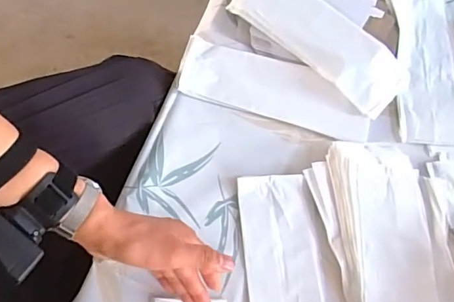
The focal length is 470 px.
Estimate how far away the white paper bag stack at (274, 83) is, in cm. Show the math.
Edges: (182, 64), (371, 121)
True size ≈ 26.3 cm
Apparent size = √((371 − 182)² + (121 − 64)²) = 197 px
Depth = focal length × true size / apparent size = 470 × 26.3 / 197 = 62.7 cm
